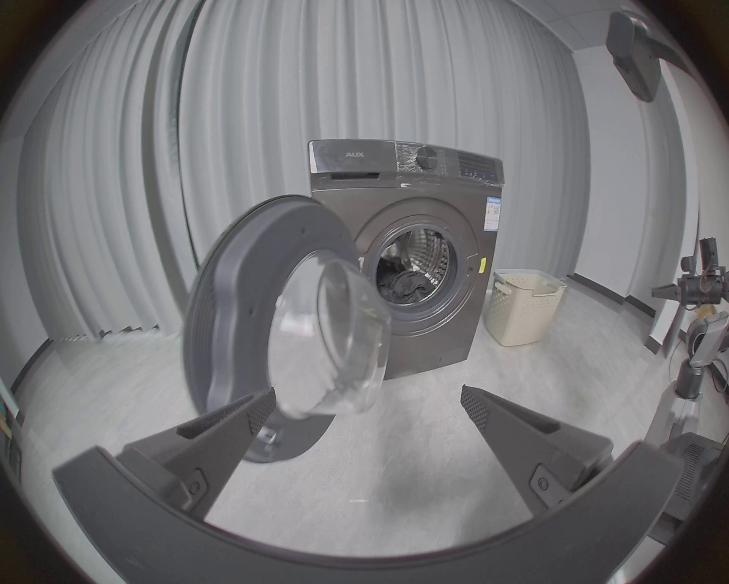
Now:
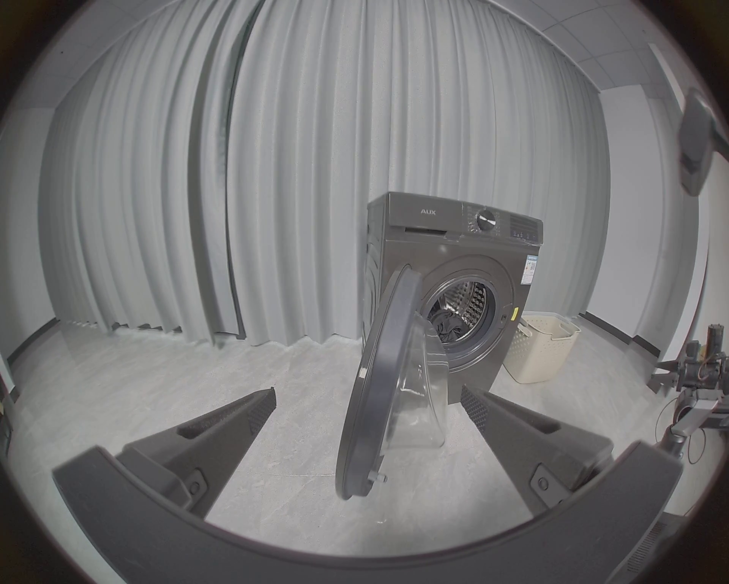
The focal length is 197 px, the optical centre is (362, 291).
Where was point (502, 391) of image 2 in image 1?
[485, 356]
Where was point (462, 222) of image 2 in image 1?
[397, 162]
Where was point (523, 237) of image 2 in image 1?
[478, 176]
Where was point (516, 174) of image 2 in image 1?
[482, 128]
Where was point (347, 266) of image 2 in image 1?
hidden
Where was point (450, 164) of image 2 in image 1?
[406, 121]
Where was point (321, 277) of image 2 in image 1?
hidden
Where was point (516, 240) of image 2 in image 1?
[469, 179]
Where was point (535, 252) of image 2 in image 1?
[497, 194]
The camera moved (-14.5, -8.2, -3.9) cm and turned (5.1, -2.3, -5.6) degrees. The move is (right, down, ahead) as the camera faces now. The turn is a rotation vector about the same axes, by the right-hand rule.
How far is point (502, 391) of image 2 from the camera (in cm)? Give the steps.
Match in image 1: (485, 356)
Lens distortion: too large to triangulate
Depth by eye ≈ 85.6 cm
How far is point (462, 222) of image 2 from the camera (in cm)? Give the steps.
Match in image 1: (397, 162)
Lens distortion: too large to triangulate
Depth by eye ≈ 50.3 cm
